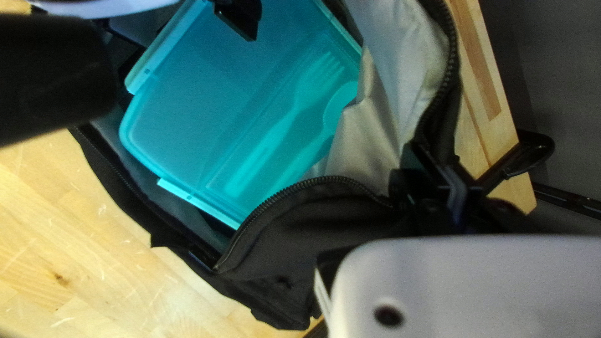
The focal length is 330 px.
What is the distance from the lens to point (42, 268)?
0.33m

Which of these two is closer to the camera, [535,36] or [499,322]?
[499,322]

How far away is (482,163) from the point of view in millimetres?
525

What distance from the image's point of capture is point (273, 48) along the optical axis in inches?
10.04

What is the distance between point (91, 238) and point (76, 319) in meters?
0.10

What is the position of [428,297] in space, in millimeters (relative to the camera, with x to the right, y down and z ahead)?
(30, 29, 72)

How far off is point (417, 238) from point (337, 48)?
8.35 inches

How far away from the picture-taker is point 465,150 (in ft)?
1.65

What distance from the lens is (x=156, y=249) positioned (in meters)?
0.37

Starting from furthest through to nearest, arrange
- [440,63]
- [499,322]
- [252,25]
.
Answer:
[252,25], [440,63], [499,322]

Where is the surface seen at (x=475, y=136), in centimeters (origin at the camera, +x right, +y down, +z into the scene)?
(27.8, -4.2, 50.4)

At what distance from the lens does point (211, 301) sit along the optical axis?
1.348ft

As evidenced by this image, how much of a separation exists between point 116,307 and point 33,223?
12.7cm

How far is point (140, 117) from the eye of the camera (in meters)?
0.23

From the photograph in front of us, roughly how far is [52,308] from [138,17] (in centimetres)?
31.3

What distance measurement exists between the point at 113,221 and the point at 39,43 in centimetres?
31.4

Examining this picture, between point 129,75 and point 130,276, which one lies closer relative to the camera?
point 129,75

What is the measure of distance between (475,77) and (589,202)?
18.36 inches

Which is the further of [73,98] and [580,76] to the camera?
[580,76]

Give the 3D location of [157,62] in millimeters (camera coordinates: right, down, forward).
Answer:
(-94, -71, 228)

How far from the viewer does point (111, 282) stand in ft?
1.18

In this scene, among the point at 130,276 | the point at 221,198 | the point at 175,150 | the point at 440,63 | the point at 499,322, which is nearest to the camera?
the point at 499,322

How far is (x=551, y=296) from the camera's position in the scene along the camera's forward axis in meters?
0.07
